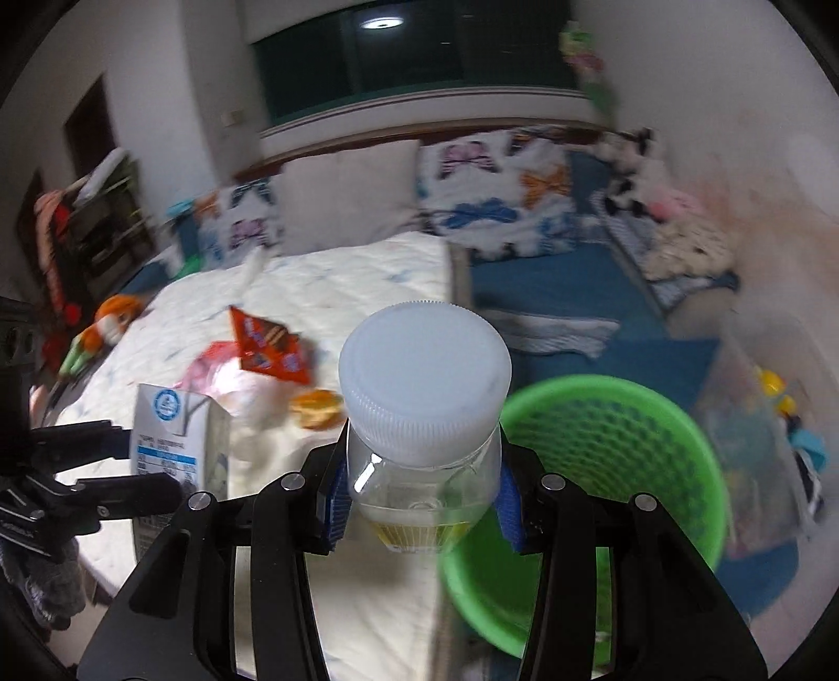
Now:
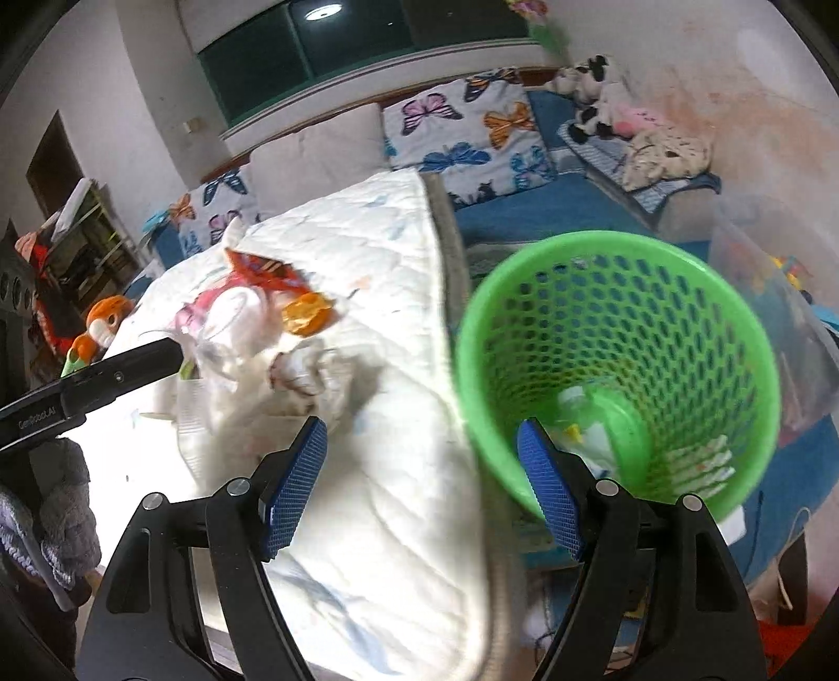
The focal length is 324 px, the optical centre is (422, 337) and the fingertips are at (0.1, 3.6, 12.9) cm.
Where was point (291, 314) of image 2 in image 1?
[300, 406]
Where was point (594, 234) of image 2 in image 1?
[598, 379]
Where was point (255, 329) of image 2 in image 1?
[266, 405]
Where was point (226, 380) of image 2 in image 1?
[236, 459]
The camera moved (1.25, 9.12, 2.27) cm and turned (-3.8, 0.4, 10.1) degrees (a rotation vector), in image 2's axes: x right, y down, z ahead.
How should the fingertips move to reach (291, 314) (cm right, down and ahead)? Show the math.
Same point in image 1: (300, 406)
Lens distortion: too large to triangulate
Estimated depth ≈ 28.3 cm
Right of the camera ≈ -12.2 cm
Down from the camera ≈ -2.1 cm
Offset = (right, down, depth) - fingertips = (-12.2, -2.1, 28.3) - (0.1, 3.6, 12.9) = (-12.3, -5.7, 15.4) cm
Between the fingers? no
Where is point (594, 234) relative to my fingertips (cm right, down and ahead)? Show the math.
Same point in image 1: (598, 379)
Lens distortion: too large to triangulate
Estimated depth ≈ 26.5 cm
Right of the camera ≈ 16.3 cm
Down from the camera ≈ -9.8 cm
Offset = (right, down, depth) - fingertips = (16.3, -9.8, 26.5) - (0.1, 3.6, 12.9) = (16.2, -13.4, 13.6) cm
Between the fingers? no
